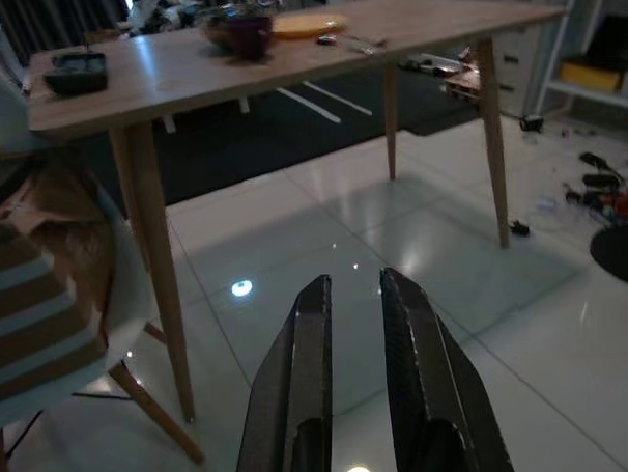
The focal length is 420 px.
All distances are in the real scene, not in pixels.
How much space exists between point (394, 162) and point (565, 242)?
66.1cm

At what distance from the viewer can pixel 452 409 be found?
67 mm

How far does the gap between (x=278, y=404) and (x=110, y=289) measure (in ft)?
2.251

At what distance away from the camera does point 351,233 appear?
1418 mm

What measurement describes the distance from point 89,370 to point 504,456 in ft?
2.047

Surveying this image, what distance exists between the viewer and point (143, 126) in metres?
0.677

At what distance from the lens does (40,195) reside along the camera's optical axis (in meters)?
0.555

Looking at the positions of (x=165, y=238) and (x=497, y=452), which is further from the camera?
(x=165, y=238)

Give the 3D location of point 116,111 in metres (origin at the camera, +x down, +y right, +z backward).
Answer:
(-0.164, -0.261, -0.559)

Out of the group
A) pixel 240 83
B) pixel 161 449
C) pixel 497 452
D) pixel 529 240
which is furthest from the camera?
pixel 529 240

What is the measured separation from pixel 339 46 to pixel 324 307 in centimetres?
80.9

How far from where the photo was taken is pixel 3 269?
466 mm

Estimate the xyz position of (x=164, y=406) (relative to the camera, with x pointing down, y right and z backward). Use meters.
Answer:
(0.383, -0.337, -0.959)

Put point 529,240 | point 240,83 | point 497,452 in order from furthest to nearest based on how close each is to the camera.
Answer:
point 529,240
point 240,83
point 497,452

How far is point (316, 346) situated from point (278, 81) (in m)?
0.644

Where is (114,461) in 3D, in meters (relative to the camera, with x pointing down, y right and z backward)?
(0.454, -0.403, -0.863)

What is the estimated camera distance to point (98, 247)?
66.7 centimetres

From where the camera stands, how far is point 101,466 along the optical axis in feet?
2.810

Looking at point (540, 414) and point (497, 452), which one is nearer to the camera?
point (497, 452)

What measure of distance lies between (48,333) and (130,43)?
0.775 meters

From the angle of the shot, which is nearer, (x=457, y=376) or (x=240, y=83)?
(x=457, y=376)

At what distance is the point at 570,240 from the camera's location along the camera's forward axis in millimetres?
1315

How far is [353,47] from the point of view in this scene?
0.780 meters
